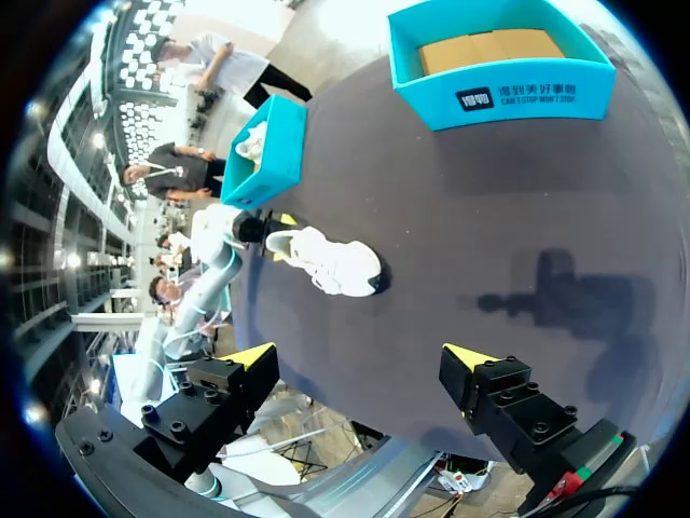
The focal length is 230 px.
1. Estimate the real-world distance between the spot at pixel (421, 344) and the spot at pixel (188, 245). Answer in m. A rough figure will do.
5.24 meters
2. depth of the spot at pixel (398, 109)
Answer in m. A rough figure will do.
0.42 meters
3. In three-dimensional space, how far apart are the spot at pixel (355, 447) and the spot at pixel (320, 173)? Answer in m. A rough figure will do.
2.05 meters
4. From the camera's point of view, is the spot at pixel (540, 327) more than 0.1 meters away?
yes
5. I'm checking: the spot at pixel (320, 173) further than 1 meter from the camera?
no
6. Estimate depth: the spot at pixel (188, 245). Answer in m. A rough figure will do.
3.89 meters
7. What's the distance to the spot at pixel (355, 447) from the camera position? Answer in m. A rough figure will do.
1.50 meters
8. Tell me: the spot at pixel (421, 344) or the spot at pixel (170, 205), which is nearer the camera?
the spot at pixel (421, 344)
